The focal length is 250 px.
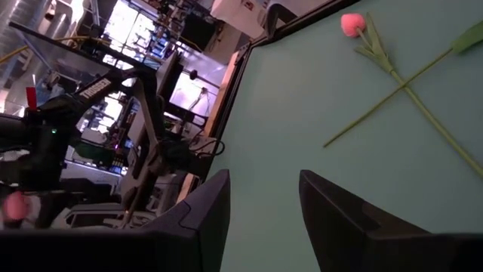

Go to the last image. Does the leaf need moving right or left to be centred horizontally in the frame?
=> Left
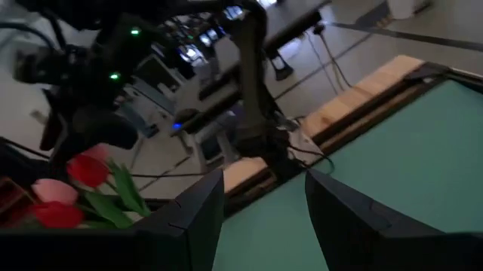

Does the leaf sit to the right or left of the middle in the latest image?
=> Left
